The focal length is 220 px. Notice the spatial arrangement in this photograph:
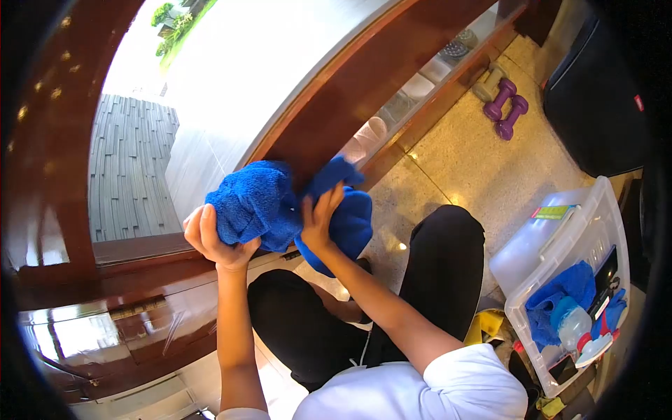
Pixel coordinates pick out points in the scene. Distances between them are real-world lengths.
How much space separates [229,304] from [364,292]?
0.225 metres

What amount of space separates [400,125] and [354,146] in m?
0.309

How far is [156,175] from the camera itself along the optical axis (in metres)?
1.531

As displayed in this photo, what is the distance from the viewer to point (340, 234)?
1.486 feet

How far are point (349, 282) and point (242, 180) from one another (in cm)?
26.4

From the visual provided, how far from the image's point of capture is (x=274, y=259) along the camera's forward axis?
51.5cm

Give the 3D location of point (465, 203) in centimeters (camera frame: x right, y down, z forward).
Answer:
(40.8, -0.8, 55.7)

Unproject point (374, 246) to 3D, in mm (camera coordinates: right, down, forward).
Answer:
(147, 132, 692)

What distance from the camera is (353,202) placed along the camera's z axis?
47.6 centimetres

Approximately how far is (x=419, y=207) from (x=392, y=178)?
124 millimetres

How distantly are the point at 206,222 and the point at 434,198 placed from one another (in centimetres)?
61.0

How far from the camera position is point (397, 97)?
2.218 ft

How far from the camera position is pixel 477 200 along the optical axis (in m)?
0.539

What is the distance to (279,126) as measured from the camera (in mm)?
213

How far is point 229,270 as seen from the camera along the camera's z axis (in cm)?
27.7

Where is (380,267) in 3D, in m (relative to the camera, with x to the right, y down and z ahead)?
(0.168, 0.203, 0.682)

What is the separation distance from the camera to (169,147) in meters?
1.881

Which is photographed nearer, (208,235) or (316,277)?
(208,235)

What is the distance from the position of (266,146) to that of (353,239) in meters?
0.294
